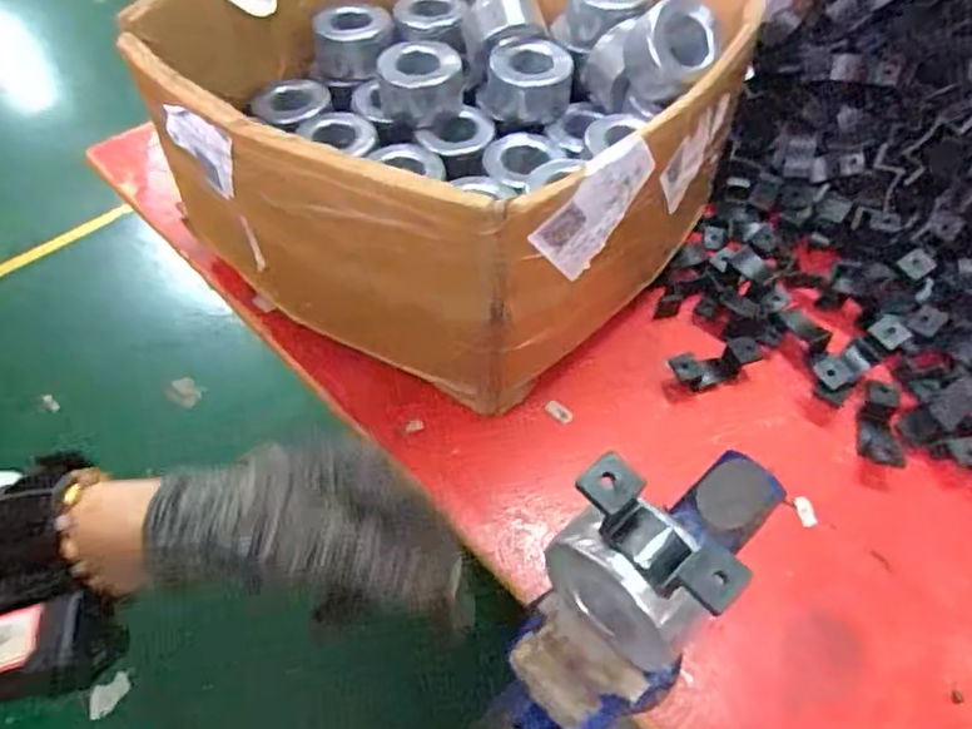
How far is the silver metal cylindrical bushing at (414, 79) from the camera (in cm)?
53.4
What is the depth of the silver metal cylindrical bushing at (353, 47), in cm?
57.0
